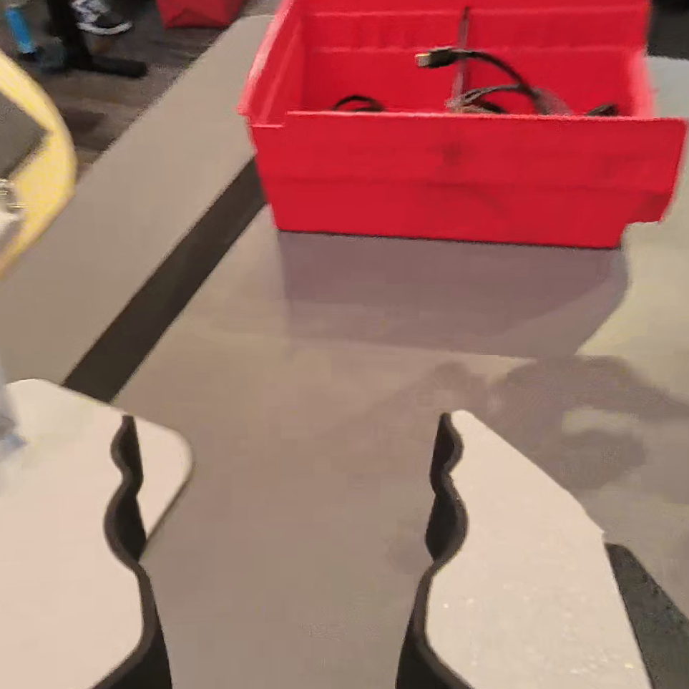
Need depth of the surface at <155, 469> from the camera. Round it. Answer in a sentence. It's 35 centimetres away.
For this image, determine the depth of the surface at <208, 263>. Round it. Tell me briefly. Looks like 48 centimetres.
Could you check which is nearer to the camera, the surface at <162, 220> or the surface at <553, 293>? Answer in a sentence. The surface at <553, 293> is closer to the camera.
